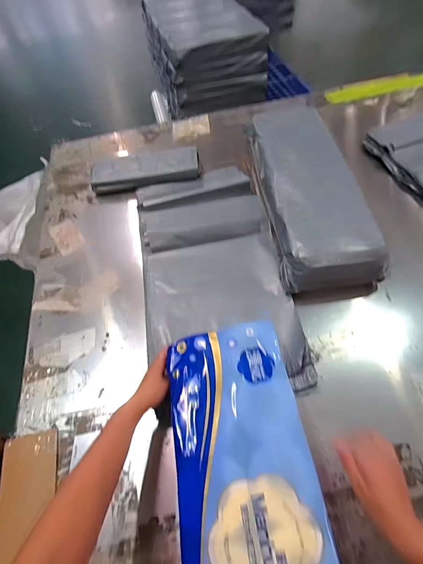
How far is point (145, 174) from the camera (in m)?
0.931
